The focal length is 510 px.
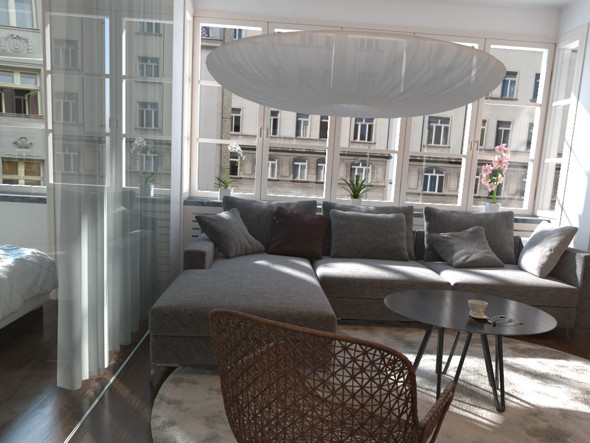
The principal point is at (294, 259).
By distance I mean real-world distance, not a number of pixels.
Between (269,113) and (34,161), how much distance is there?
344cm

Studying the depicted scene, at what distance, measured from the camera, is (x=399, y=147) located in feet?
16.3

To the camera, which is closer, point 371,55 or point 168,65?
point 371,55

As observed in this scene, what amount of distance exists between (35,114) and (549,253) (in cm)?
361

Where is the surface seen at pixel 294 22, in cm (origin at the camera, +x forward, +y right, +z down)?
(473, 0, -220)

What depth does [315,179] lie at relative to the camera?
5912 cm

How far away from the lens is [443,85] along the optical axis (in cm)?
213

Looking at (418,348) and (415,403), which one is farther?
(418,348)

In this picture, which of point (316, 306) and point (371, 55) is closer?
point (371, 55)

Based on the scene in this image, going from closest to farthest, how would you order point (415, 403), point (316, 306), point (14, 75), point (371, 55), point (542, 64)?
point (415, 403), point (14, 75), point (371, 55), point (316, 306), point (542, 64)

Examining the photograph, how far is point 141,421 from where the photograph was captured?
7.35 feet

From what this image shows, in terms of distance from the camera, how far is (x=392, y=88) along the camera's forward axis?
2120 millimetres

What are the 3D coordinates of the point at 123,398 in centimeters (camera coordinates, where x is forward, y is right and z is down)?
(246, -83, 67)

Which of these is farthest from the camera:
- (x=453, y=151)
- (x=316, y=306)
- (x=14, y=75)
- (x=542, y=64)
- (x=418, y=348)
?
(x=453, y=151)

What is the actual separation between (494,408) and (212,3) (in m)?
4.14

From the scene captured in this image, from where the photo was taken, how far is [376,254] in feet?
13.9

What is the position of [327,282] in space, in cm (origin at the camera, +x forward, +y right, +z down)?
(361, 23, 16)

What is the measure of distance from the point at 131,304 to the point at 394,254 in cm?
221

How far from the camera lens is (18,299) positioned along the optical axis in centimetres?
159

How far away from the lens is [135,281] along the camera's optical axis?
3.03 metres

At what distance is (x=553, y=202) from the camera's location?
146 feet

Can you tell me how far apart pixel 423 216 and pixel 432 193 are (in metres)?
50.2

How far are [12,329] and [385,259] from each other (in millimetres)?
3157
